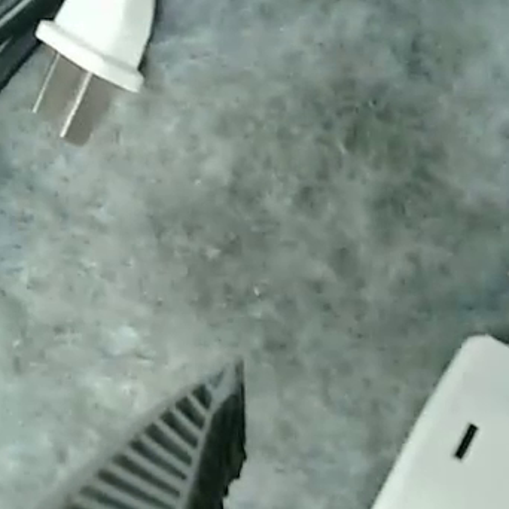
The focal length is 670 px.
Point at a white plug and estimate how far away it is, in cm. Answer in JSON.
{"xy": [98, 34], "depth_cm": 13.4}
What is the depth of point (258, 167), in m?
0.140
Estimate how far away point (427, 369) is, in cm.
13.4
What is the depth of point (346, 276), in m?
0.137
